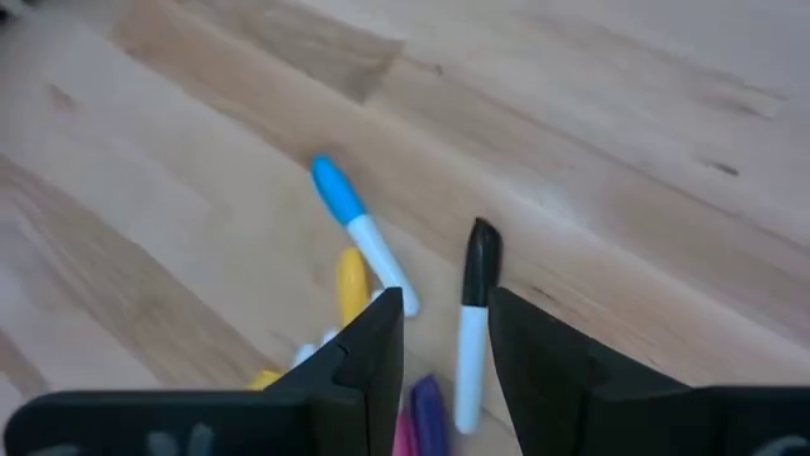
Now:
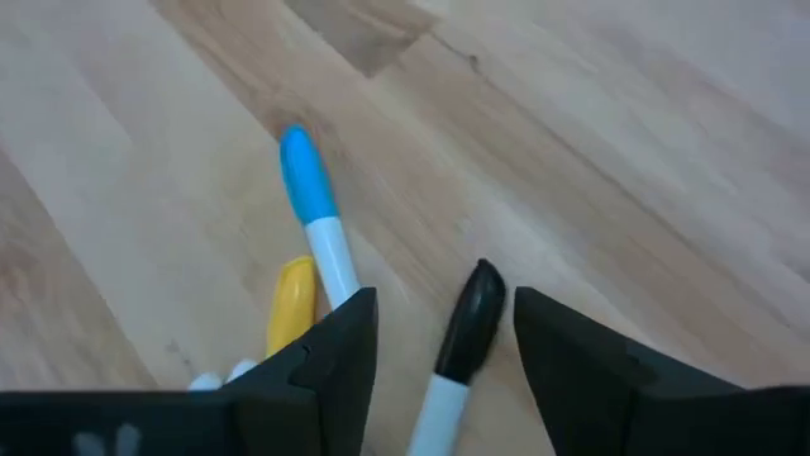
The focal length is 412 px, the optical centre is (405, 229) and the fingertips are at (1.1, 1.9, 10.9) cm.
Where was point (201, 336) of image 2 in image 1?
[294, 322]
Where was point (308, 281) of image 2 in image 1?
[358, 267]
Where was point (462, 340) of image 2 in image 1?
[476, 278]
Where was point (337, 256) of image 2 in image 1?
[374, 242]
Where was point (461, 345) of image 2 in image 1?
[476, 281]
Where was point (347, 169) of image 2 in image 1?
[365, 177]
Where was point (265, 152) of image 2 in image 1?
[301, 181]
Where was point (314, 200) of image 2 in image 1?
[347, 206]
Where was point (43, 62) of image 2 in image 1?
[119, 156]
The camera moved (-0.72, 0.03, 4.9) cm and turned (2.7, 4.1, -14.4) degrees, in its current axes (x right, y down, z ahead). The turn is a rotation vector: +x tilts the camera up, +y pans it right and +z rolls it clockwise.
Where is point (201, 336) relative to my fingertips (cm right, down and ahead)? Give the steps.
In image 1: (294, 322)
Lens distortion: small
Corrected for the turn = (294, 322) rotated by (-2.7, -4.1, 14.4) degrees = (238, 309)
Shift in x = 238 - 201 = 37 px
Pixels from centre = 238 - 405 = -167 px
Depth = (focal length * move right - pixels from centre * move ahead) / shift = (412 * (-0.72) - (-167) * 4.9) / 37 = (-296.64 - (-818.3)) / 37 = 521.66 / 37 = 14.1 cm
Right of the camera = (x - centre x) * depth / focal length = (201 - 405) * 14.1 / 412 = -7.0 cm
Down from the camera = (y - centre y) * depth / focal length = (336 - 229) * 14.1 / 412 = 3.7 cm
From the fingertips = (right, down, depth) - fingertips = (-7.0, 3.7, 14.1) - (1.1, 1.9, 10.9) = (-8.1, 1.8, 3.2) cm
Is that point where the fingertips would close? no
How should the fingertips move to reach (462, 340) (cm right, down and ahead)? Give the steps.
In image 1: (476, 278)
Lens distortion: small
Corrected for the turn = (476, 278) rotated by (-2.7, -4.1, 14.4) degrees = (430, 310)
Shift in x = 430 - 462 = -32 px
Pixels from centre = 430 - 405 = 25 px
Depth = (focal length * move right - pixels from centre * move ahead) / shift = (412 * (-0.72) - 25 * 4.9) / (-32) = (-296.64 - 122.5) / (-32) = -419.14 / (-32) = 13.1 cm
Right of the camera = (x - centre x) * depth / focal length = (462 - 405) * 13.1 / 412 = 1.8 cm
Down from the camera = (y - centre y) * depth / focal length = (340 - 229) * 13.1 / 412 = 3.5 cm
From the fingertips = (right, down, depth) - fingertips = (1.8, 3.5, 13.1) - (1.1, 1.9, 10.9) = (0.7, 1.6, 2.2) cm
Is that point where the fingertips would close? no
